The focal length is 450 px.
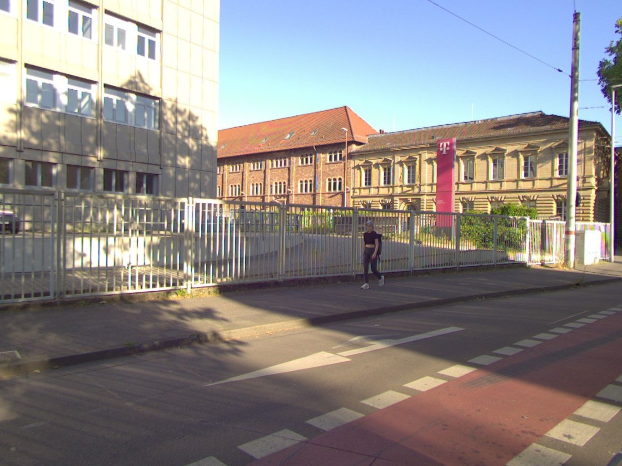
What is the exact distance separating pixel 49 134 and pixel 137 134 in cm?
587

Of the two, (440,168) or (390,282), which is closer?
(390,282)

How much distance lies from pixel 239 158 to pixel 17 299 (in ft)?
202

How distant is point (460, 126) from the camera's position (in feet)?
165

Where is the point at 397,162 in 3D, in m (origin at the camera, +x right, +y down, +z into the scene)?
(9.52, -7.58, 51.36)

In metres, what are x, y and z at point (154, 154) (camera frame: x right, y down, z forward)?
(-10.99, -5.29, 30.81)

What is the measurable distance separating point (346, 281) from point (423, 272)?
345cm

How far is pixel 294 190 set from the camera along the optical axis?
198 feet

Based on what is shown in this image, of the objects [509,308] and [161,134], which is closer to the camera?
[509,308]

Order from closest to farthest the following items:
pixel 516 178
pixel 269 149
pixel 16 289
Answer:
pixel 16 289
pixel 516 178
pixel 269 149

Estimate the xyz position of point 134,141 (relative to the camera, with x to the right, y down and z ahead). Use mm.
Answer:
(-12039, -5988, 29744)

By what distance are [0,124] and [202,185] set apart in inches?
557

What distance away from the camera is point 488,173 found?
45585mm

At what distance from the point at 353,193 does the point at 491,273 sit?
1579 inches

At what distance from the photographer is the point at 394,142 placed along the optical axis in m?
52.4

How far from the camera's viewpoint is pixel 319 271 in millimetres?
12210

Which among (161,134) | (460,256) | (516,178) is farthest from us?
(516,178)

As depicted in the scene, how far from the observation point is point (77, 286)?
30.2ft

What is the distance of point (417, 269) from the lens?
559 inches

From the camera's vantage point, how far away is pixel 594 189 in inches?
1588

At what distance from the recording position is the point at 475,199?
46556 millimetres

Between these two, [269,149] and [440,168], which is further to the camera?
[269,149]

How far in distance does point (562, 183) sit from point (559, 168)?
1.34 m
